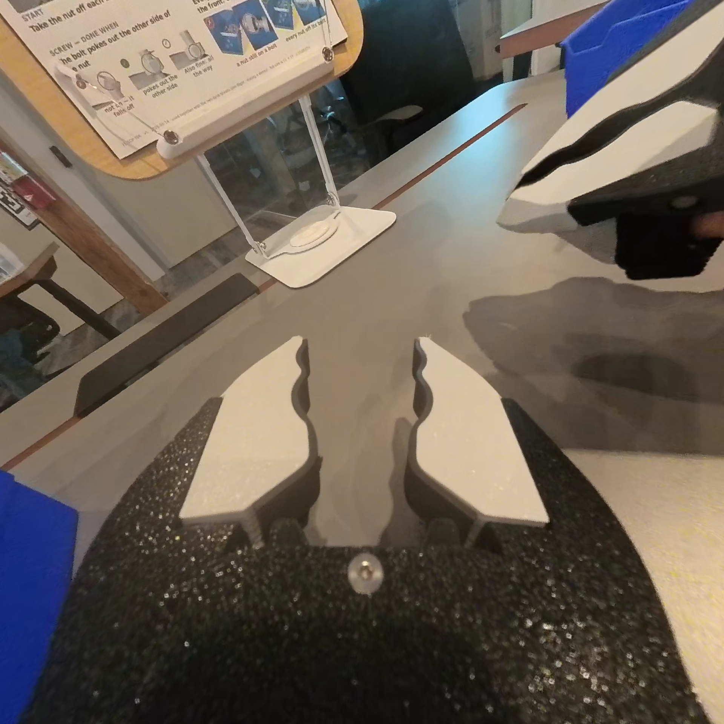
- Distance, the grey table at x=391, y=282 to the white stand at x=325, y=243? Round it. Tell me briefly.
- Estimated: 0.16 m.
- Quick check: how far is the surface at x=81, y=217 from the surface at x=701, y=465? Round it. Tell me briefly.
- ~2.57 m
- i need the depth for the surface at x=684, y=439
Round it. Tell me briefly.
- Estimated at 0.13 m.
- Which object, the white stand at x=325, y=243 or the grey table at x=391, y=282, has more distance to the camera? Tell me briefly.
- That would be the white stand.
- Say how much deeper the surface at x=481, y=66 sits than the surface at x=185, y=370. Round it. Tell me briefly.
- It's 2.84 m farther away.
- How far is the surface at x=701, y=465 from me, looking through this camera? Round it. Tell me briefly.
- Somewhere near 0.12 m.
